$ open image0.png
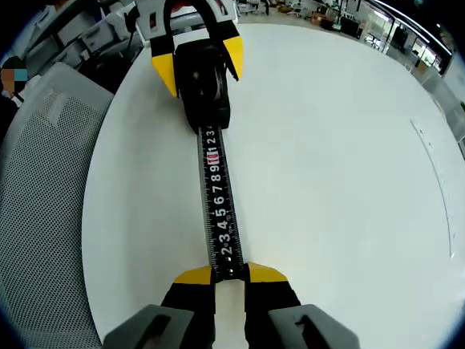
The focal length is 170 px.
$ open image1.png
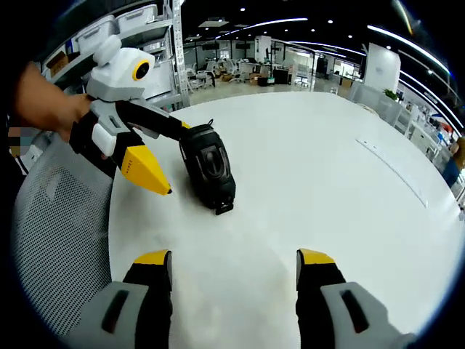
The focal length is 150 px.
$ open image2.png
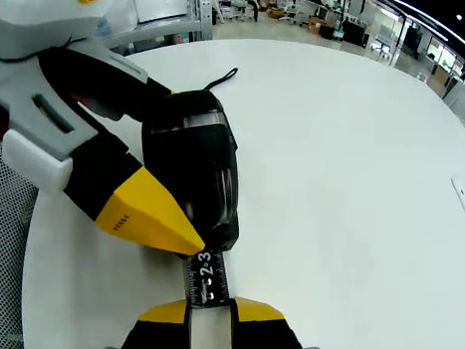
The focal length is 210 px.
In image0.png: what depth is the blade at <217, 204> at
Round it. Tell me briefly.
0.13 m from the camera.
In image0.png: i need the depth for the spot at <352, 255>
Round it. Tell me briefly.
Estimated at 0.11 m.
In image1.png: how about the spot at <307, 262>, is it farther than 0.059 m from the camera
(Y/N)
Y.
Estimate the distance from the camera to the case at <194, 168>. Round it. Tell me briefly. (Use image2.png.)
Estimated at 0.09 m.
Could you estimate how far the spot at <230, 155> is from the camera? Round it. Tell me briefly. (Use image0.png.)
It's roughly 0.16 m from the lens.
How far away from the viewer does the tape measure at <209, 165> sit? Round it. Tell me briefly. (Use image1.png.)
About 0.16 m from the camera.
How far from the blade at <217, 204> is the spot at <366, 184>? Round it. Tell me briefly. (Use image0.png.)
Roughly 0.16 m.
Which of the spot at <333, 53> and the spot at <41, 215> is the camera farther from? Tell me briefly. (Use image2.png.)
The spot at <333, 53> is deeper.
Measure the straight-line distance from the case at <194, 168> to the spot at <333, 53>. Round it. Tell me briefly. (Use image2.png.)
approx 0.54 m
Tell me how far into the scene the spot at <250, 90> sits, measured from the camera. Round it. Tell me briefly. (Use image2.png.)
Looks like 0.26 m.
